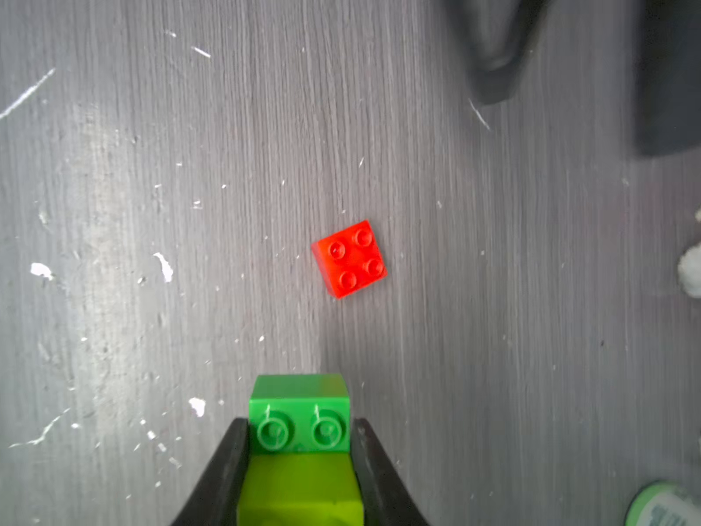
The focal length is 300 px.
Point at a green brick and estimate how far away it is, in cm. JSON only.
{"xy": [298, 404], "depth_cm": 9.0}
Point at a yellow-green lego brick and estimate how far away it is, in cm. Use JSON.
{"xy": [301, 488], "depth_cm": 7.8}
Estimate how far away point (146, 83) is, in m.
0.160
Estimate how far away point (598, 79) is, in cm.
20.5
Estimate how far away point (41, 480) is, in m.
0.156
